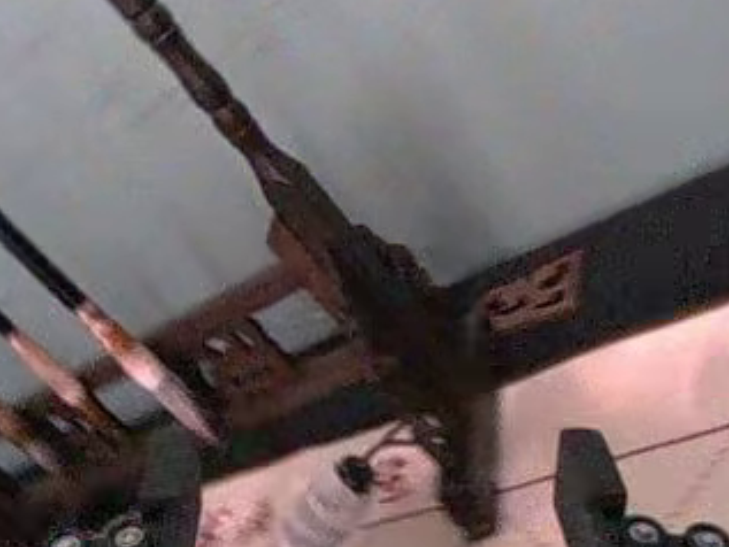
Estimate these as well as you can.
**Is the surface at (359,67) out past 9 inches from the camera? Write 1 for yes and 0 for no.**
1

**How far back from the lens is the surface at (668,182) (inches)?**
16.0 inches.

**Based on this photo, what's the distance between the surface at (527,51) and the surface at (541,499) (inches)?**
7.2 inches.

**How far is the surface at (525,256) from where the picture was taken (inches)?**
17.4 inches.

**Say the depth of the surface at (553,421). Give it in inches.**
13.6 inches.

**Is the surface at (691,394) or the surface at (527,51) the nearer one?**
The surface at (691,394).

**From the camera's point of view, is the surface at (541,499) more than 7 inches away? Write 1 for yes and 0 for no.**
1

